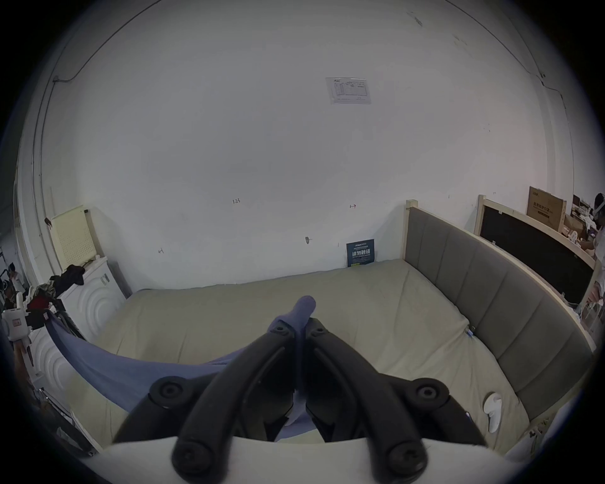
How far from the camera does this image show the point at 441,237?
0.615 metres

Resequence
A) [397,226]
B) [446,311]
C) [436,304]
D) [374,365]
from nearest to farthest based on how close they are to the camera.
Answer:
[374,365], [446,311], [436,304], [397,226]

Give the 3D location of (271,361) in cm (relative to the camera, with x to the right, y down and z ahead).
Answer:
(-1.4, 5.2, 6.6)

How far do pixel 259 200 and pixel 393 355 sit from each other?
0.889 m

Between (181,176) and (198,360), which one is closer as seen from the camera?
(198,360)

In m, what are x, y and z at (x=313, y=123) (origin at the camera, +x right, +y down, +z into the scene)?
(0.053, -0.584, 0.756)

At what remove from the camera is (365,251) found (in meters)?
1.036

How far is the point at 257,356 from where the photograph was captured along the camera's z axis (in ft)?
0.218

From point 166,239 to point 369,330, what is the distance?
1.214 m

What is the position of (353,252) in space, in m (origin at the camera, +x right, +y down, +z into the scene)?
(0.300, 0.062, 1.036)

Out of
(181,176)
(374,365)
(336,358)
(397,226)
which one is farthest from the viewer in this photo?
(397,226)

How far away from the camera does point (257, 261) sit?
101.9cm

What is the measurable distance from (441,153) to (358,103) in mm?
627

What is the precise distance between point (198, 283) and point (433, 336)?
1.298 metres

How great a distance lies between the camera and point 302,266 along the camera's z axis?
3.451 ft

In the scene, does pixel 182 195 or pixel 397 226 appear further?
pixel 397 226

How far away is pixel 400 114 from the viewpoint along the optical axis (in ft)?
2.406

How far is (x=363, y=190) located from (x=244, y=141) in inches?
26.22

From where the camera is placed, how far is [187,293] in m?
0.946

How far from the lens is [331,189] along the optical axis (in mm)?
892

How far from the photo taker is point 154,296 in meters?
0.916

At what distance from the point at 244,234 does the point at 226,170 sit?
14.08 inches
